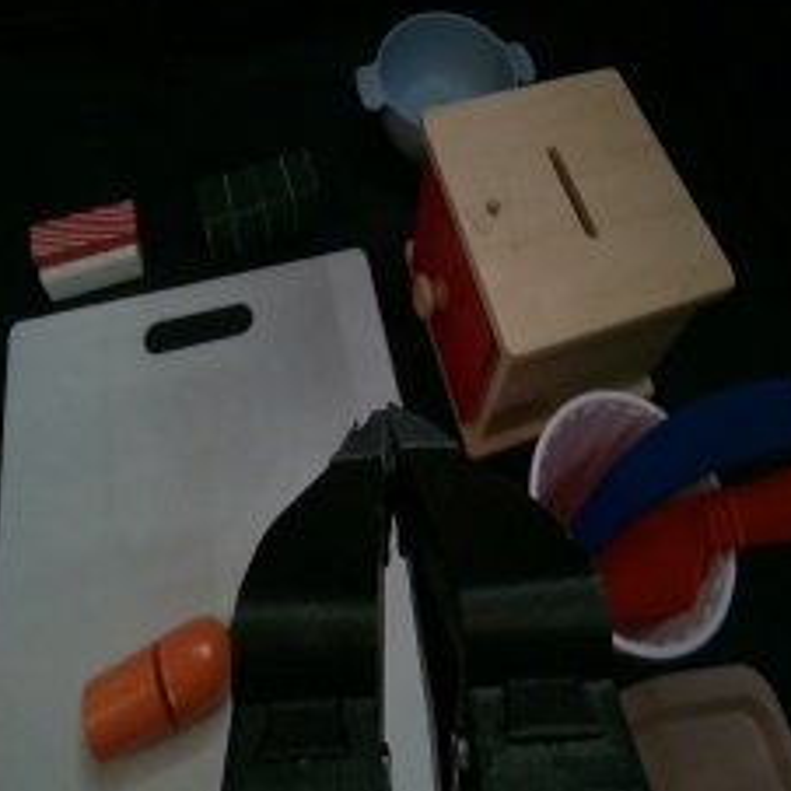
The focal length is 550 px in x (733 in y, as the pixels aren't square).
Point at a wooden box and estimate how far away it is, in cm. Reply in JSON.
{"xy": [558, 250], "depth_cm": 32.3}
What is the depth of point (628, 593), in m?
0.290
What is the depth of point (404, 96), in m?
0.511
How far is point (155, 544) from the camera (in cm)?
35.1
